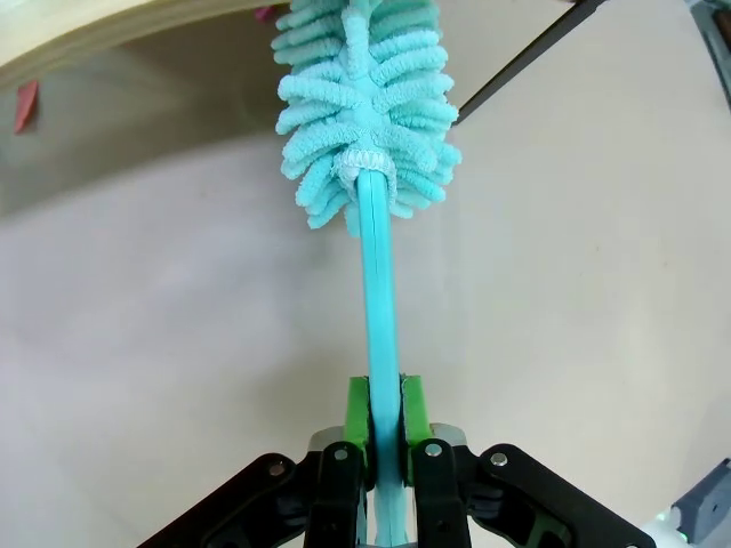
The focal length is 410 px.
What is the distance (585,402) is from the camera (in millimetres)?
279

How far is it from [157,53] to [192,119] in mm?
61

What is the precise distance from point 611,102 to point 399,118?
26.6 centimetres

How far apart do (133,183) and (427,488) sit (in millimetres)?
230

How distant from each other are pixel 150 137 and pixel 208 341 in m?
0.131

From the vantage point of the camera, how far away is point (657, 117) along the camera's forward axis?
0.973 ft

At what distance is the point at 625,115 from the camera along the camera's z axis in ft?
0.943

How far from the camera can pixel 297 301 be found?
0.780 ft

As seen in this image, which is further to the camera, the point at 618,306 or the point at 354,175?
the point at 618,306

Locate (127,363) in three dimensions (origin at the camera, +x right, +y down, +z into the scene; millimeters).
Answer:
(-147, 49, 217)

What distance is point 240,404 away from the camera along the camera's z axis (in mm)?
231

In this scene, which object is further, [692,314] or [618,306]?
[692,314]

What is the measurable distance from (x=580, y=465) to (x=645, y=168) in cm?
25.3

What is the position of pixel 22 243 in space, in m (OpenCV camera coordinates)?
(-0.228, -0.025, 0.201)

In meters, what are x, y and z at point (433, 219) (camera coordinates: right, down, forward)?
(0.039, -0.038, 0.253)

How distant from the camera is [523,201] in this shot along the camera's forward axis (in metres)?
0.266

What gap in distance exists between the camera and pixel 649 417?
29.5cm

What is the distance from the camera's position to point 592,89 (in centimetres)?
28.0

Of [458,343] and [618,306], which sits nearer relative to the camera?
[458,343]

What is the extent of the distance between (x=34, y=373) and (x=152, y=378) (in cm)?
9.1

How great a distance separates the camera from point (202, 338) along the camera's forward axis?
22.7cm

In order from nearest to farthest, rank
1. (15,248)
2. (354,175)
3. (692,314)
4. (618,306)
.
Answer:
1. (354,175)
2. (15,248)
3. (618,306)
4. (692,314)

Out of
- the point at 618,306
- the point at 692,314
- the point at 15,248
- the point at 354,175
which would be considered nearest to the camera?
the point at 354,175
